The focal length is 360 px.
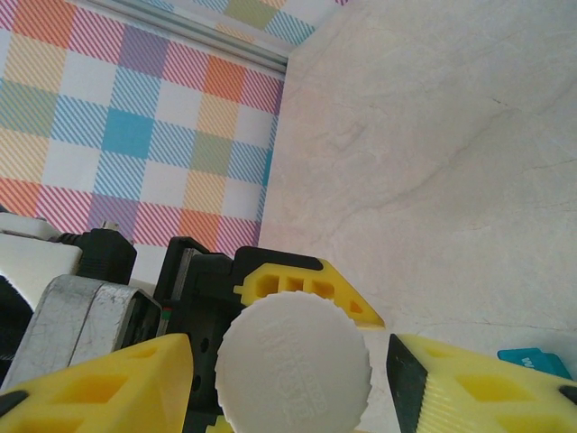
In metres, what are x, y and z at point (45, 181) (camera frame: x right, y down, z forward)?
(-0.447, -0.067, 0.657)

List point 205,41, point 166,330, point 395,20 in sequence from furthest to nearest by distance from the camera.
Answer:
point 205,41 > point 395,20 > point 166,330

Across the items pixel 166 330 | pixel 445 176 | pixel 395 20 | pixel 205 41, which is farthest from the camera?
pixel 205 41

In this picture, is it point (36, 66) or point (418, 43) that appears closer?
point (418, 43)

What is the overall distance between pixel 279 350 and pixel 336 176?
18.03 inches

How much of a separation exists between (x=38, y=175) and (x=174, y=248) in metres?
0.64

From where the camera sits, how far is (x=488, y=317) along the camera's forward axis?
288 mm

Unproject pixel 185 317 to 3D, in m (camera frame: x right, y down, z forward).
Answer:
(-0.042, 0.043, 0.151)

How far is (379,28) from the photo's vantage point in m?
0.50

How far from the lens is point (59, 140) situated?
66.6 cm

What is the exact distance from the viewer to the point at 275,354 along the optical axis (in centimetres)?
9.1

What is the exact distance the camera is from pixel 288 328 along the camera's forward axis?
9.4 centimetres

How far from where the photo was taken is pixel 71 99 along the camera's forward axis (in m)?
0.67

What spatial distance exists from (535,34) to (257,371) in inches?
13.91

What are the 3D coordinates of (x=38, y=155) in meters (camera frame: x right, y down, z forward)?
(-0.457, -0.115, 0.652)

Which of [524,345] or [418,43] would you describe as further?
[418,43]

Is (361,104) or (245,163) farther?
(245,163)

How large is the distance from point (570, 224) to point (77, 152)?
75.2 cm

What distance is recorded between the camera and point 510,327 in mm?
272

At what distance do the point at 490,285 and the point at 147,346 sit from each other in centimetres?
29.4

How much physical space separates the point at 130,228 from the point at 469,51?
64.9 cm

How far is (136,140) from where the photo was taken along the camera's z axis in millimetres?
724

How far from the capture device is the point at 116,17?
70.4cm
